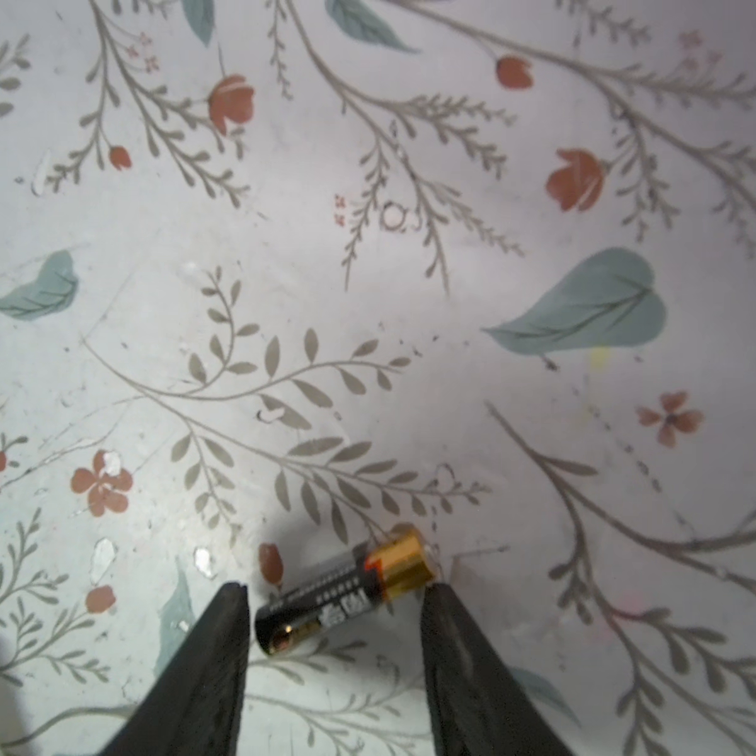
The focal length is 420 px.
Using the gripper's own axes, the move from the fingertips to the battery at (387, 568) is 1.3 cm right, 0.8 cm up and 0.3 cm forward.
